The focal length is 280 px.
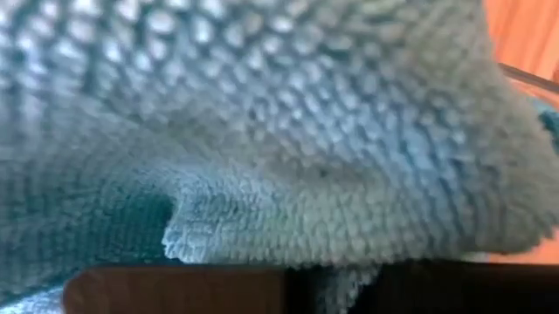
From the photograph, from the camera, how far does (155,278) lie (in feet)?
0.113

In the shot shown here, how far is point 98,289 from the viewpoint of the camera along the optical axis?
0.035 m

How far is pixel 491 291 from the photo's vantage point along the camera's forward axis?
0.036 m

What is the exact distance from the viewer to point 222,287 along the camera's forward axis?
0.035 m

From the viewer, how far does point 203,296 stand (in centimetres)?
3.5

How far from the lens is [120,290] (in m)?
0.035

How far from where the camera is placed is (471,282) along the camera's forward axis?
35 mm

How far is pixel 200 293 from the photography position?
0.035 metres
